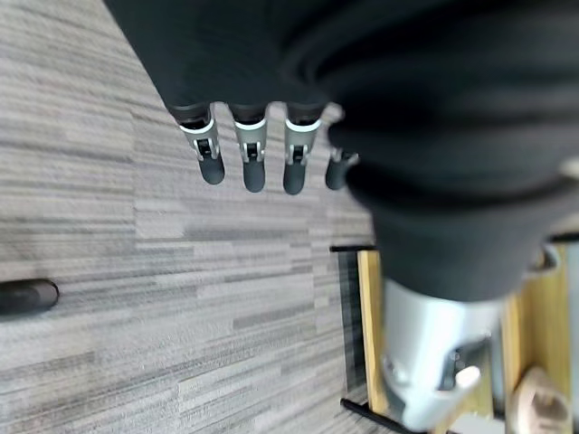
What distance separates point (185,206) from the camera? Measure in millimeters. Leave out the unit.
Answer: 656
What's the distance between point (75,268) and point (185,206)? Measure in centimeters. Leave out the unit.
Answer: 24.0
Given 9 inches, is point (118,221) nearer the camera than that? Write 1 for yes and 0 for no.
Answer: 0
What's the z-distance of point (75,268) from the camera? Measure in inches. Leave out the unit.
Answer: 20.3
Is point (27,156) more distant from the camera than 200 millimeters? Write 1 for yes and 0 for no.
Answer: 1
